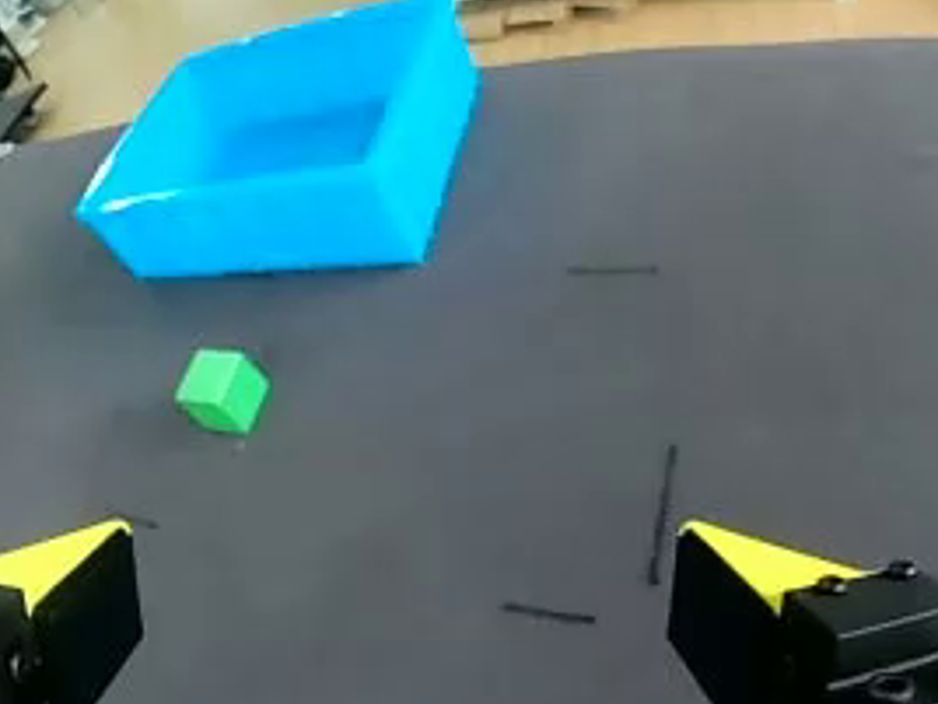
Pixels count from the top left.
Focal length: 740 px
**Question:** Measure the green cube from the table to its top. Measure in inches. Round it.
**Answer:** 1 in

